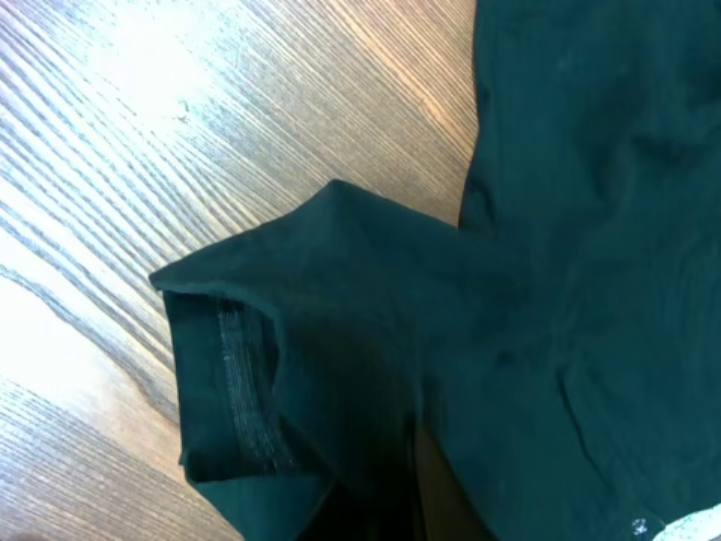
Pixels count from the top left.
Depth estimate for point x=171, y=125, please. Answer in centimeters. ~28.6 cm
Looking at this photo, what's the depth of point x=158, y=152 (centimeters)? ~28.6 cm
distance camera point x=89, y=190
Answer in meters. ~0.280 m
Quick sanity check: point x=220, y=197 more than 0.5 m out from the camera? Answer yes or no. No
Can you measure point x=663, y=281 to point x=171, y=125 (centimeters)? ~33.9 cm
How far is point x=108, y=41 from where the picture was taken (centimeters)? ~27.7 cm
